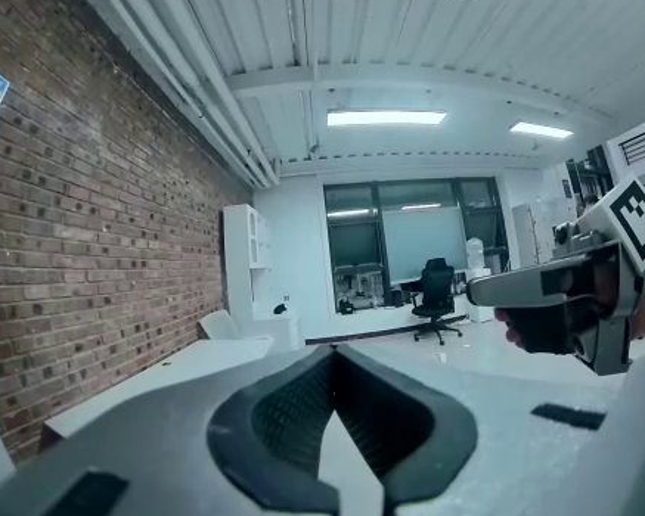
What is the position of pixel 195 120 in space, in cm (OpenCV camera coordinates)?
(-112.3, -118.5, 158.0)

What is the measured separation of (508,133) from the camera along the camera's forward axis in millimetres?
2548

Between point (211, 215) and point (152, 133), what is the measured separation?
97.5cm

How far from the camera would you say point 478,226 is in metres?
3.75

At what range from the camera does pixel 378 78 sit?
149.5cm

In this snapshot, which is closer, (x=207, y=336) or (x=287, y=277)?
(x=207, y=336)

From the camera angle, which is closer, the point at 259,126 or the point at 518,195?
the point at 259,126

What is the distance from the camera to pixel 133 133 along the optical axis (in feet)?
3.10

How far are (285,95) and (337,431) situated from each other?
299.0 cm

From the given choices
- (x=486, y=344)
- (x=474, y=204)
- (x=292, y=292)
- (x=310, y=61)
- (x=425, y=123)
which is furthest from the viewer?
(x=474, y=204)

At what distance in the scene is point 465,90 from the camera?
1536 millimetres

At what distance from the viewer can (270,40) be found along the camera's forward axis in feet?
3.97

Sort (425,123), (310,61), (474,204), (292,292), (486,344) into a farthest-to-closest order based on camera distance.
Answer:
(474,204), (292,292), (486,344), (425,123), (310,61)

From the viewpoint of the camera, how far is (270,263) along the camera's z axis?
299.0cm

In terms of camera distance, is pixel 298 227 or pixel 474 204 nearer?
pixel 298 227

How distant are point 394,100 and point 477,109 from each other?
1.15 meters

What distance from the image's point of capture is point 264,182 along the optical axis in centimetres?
307.8

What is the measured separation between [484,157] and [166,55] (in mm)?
4838

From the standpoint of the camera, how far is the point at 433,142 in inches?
115.67

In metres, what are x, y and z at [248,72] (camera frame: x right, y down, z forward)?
(-0.646, -1.572, 1.486)

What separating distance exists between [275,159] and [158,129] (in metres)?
2.15

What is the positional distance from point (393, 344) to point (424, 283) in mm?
1010

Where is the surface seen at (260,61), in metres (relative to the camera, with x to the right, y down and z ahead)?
(-0.528, -1.622, 1.408)
